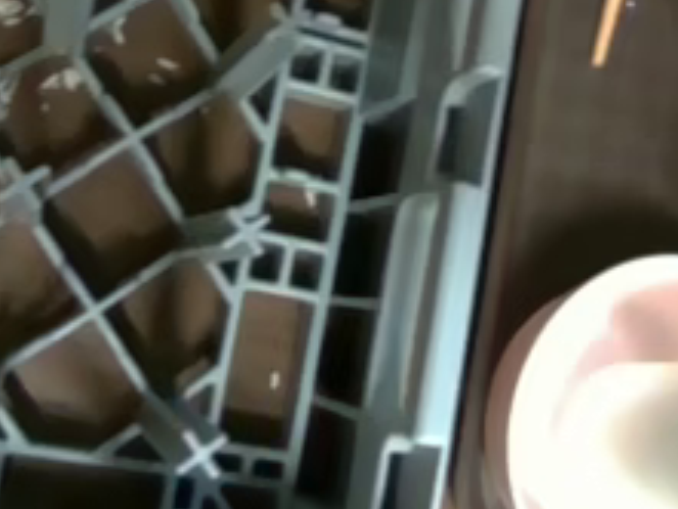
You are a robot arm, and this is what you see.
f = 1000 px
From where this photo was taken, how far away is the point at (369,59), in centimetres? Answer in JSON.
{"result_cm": 33.2}
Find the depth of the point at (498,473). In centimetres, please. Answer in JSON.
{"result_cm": 32.5}
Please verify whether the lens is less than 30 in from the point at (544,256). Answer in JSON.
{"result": true}
